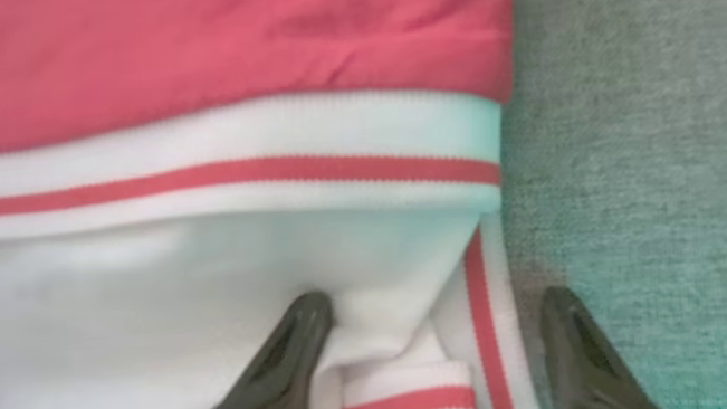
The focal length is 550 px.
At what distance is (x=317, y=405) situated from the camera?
0.092m

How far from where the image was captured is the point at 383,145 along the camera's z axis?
3.56 inches

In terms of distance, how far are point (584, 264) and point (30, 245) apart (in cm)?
9.6

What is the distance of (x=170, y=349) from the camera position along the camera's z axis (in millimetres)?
105

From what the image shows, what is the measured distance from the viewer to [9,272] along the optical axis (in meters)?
0.104

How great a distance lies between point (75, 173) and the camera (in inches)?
4.09

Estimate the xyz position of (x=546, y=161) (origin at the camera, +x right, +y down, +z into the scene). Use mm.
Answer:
(33, -8, 97)

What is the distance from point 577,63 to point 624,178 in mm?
23

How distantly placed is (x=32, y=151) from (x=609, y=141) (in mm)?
105

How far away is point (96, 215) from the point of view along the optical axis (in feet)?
0.326

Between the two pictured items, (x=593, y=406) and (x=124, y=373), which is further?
(x=124, y=373)

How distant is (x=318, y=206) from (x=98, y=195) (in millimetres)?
40

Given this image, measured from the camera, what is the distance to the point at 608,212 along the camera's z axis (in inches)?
3.58

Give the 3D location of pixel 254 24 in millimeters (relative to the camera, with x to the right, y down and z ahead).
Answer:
(-18, -31, 101)

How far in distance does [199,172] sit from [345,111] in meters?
0.026

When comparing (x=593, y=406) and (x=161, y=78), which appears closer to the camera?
(x=593, y=406)

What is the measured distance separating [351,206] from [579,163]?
41 mm

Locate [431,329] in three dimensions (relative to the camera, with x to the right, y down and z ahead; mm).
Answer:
(12, 22, 95)

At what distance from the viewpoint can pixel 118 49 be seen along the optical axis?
0.109m

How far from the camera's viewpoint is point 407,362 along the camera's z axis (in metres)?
0.094

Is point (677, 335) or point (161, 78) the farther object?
point (161, 78)
